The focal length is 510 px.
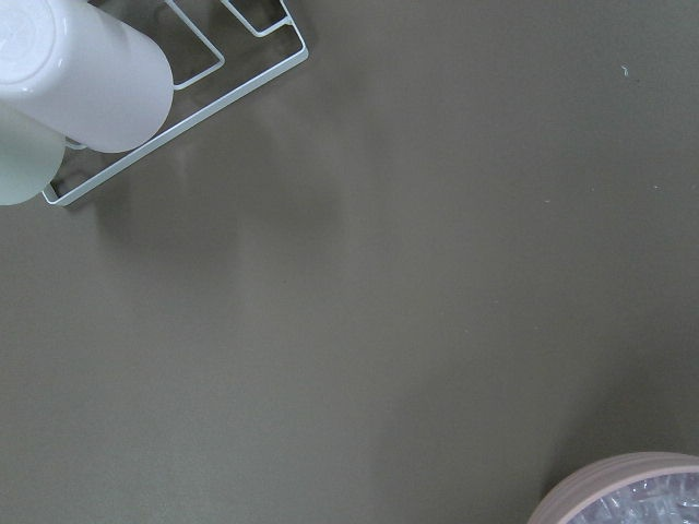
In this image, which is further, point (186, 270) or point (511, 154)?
point (186, 270)

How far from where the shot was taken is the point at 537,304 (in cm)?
36.5

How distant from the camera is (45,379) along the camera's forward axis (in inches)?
15.80

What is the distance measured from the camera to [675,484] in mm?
297

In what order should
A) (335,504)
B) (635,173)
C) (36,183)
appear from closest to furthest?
(36,183)
(635,173)
(335,504)

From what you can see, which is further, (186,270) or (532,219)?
(186,270)

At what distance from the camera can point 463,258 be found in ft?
1.209

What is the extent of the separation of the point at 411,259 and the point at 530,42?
175mm

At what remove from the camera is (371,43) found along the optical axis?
0.370 meters

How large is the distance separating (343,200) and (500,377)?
172mm

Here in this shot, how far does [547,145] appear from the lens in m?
0.360

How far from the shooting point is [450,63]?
365 millimetres

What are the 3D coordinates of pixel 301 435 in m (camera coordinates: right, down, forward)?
(-0.036, 0.128, 0.383)

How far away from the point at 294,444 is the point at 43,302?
0.227 meters

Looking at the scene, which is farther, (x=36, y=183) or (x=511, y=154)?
(x=511, y=154)

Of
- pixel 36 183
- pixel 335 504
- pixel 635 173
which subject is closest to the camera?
pixel 36 183

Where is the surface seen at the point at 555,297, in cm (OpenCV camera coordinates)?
(14.7, 2.3, 36.3)

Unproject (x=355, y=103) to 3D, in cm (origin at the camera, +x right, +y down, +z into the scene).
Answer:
(0.4, -11.9, 37.2)

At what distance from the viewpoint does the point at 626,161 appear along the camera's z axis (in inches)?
14.00

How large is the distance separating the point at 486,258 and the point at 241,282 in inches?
7.17

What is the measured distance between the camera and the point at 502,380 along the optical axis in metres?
0.368

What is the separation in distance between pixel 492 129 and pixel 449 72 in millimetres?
51

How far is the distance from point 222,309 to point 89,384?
4.87 inches
